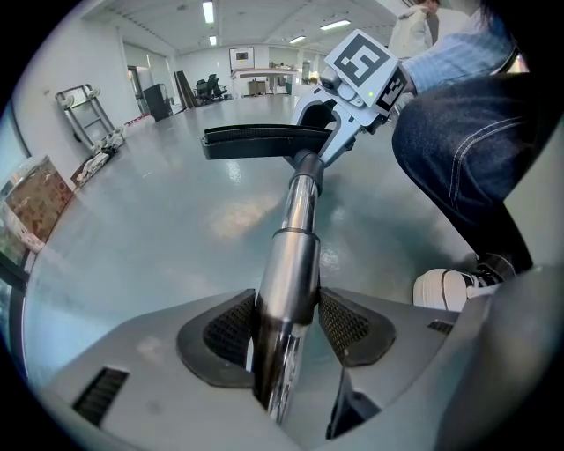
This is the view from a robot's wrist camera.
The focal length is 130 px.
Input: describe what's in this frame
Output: A gripper holds a shiny metal tube with a black head at its far end, while someone in jeans crouches at the right with a second, marker-tagged gripper in a large white room.
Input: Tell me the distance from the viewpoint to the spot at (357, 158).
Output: roughly 12.7 inches
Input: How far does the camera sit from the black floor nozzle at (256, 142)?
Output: roughly 5.2 inches
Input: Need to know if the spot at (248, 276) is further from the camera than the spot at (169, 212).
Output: no
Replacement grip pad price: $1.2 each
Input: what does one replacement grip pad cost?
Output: $1.2
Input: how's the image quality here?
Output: Bright, but a bit soft, with fisheye distortion
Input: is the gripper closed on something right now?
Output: Yes, its jaws are holding a shiny metal tube.
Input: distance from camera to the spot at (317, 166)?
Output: roughly 6.3 inches
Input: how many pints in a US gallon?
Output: 8 pints
